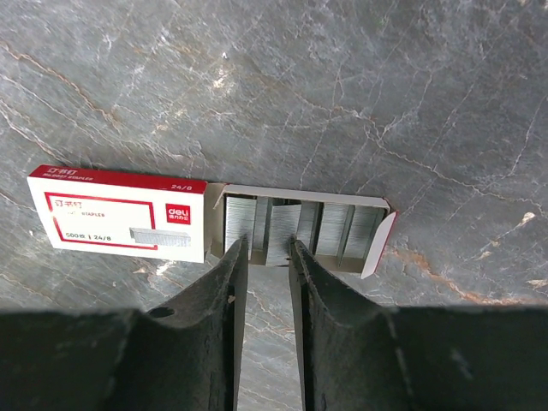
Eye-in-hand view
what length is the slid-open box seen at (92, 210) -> 0.150 meters.
